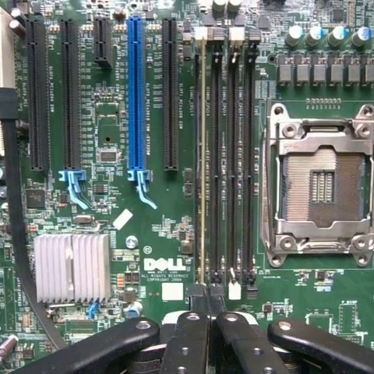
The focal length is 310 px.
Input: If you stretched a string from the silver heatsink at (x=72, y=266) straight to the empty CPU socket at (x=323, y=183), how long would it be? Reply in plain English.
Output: Roughly 16.6 cm in a straight line.
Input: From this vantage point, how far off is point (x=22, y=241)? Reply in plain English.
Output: Point (x=22, y=241) sits about 19.3 cm away.
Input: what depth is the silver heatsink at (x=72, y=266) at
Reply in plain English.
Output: Estimated at 18.9 cm.
